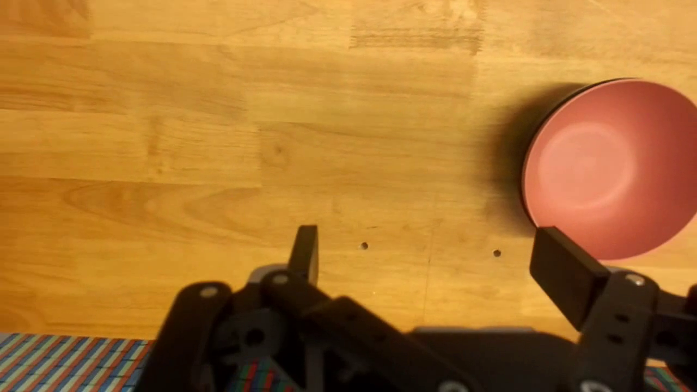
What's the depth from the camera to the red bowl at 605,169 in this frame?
about 43.9 centimetres
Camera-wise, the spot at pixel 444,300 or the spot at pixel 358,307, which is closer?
the spot at pixel 358,307
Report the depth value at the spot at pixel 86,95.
about 43.7 centimetres
